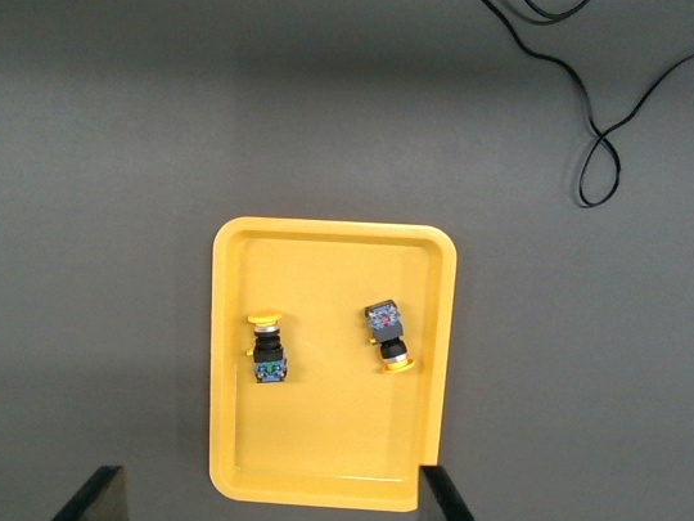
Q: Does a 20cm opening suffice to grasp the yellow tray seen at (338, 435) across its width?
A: no
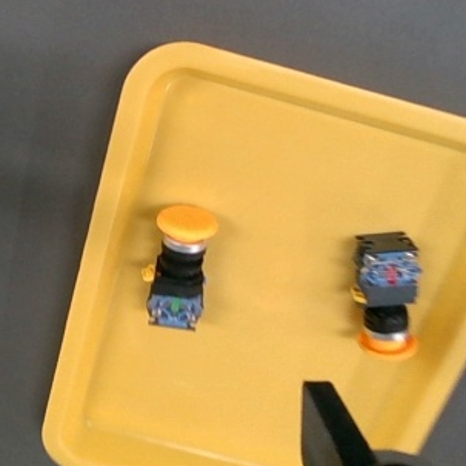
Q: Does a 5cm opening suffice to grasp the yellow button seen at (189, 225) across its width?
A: yes
